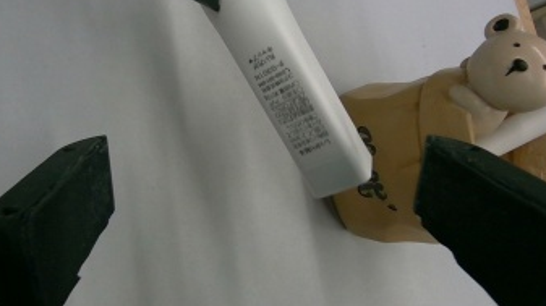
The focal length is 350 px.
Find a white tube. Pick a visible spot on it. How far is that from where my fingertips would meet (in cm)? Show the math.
Where the fingertips would meet: pixel (258, 154), depth ≈ 11.2 cm
White tube: pixel (253, 21), depth ≈ 10.1 cm
Forward = object depth − fingertip depth = 10.1 − 11.2 = -1.1 cm
Right of the fingertips ≈ -0.2 cm
Down from the fingertips ≈ -3.9 cm
Distance = √(forward² + right² + down²) = √((-1.1)² + (-0.2)² + (-3.9)²) = 4.1 cm
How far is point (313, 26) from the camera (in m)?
0.210
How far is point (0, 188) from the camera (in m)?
0.119
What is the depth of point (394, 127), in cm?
14.9
